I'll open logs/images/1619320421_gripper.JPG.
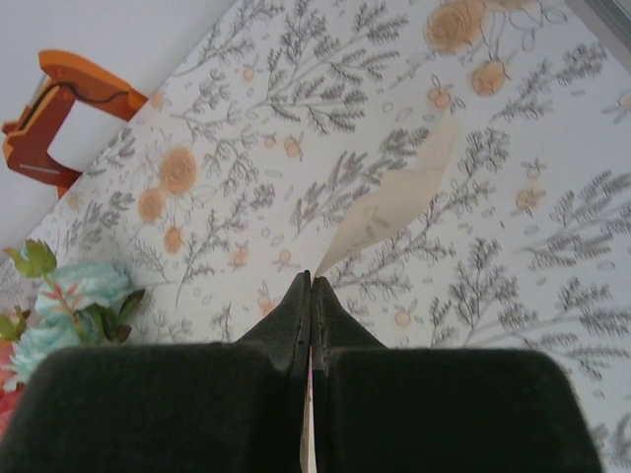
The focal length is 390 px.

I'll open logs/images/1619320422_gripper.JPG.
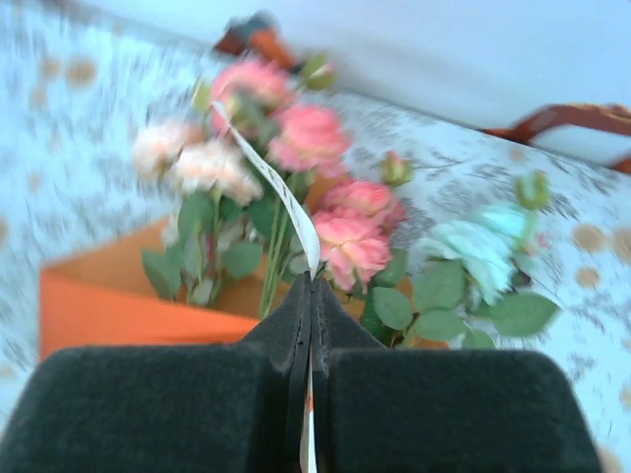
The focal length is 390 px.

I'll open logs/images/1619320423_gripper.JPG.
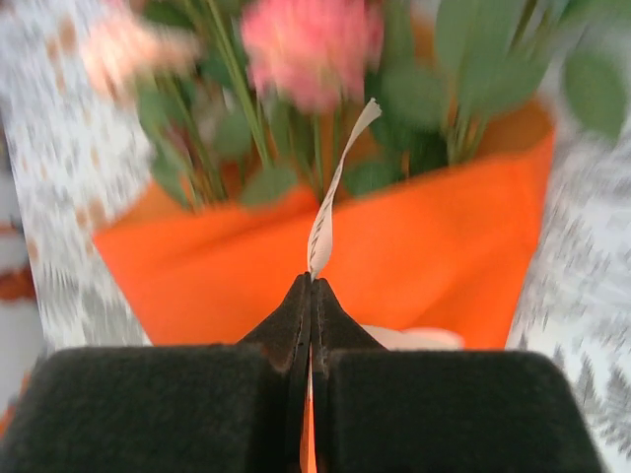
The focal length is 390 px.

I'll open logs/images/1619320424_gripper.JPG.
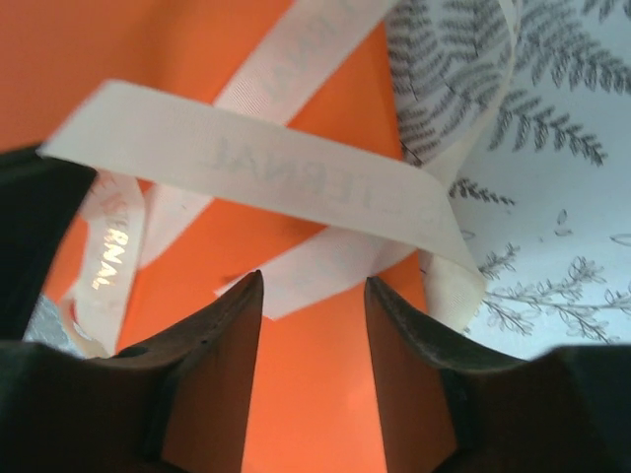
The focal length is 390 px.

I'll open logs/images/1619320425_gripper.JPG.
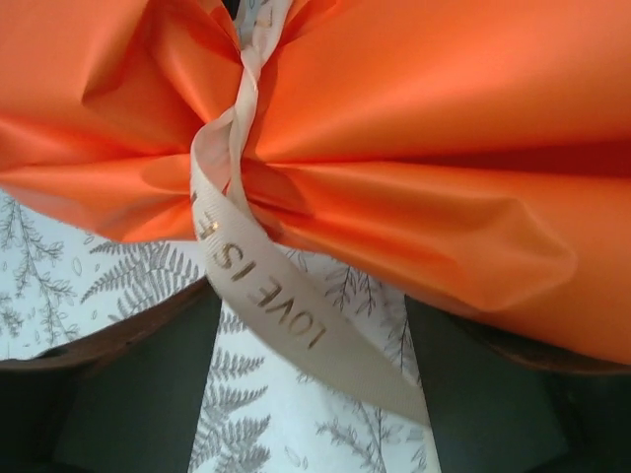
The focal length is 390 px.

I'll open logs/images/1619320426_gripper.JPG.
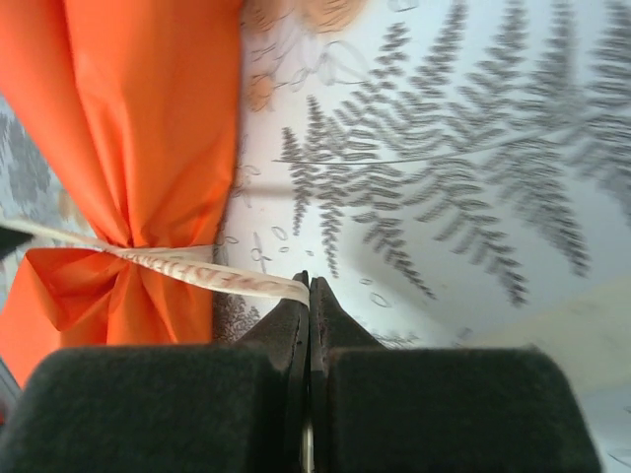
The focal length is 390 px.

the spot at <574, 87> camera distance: 4.2 inches
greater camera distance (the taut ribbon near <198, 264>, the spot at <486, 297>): The taut ribbon near <198, 264>
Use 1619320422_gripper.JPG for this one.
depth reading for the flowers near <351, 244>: 11.7 inches
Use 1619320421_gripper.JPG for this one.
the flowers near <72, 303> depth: 11.8 inches
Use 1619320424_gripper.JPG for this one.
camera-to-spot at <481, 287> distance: 6.1 inches
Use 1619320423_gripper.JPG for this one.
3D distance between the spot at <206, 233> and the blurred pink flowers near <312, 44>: 5.9 inches
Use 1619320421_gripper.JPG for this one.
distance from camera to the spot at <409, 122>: 9.1 inches
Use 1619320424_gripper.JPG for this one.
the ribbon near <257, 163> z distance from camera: 4.5 inches
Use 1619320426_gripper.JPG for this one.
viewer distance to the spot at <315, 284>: 5.3 inches
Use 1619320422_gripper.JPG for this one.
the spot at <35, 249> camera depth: 15.6 inches
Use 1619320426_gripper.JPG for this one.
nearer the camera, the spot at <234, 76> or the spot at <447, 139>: The spot at <447, 139>
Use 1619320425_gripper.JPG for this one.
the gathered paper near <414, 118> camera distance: 3.5 inches
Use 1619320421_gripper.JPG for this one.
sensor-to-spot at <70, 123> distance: 12.7 inches
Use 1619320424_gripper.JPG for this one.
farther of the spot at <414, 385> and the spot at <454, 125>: The spot at <454, 125>
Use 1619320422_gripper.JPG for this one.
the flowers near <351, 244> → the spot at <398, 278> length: 2.5 inches
